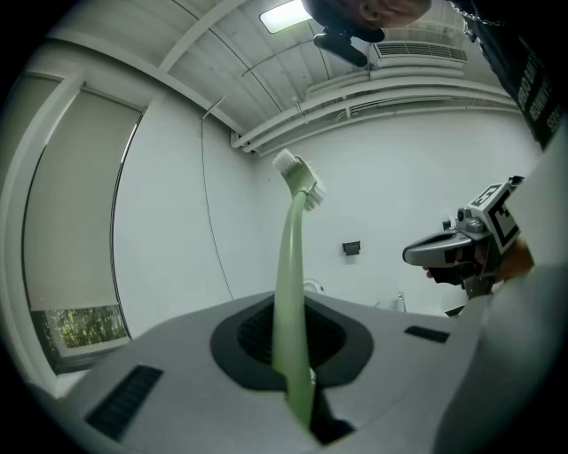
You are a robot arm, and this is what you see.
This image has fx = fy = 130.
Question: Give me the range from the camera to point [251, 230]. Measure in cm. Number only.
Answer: 161.2

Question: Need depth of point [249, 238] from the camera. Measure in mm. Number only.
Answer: 1557

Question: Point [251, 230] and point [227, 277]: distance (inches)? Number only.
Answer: 25.3

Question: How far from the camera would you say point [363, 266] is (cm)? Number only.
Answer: 126.4

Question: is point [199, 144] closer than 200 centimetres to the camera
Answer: yep

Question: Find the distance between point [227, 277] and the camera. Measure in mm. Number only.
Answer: 1153

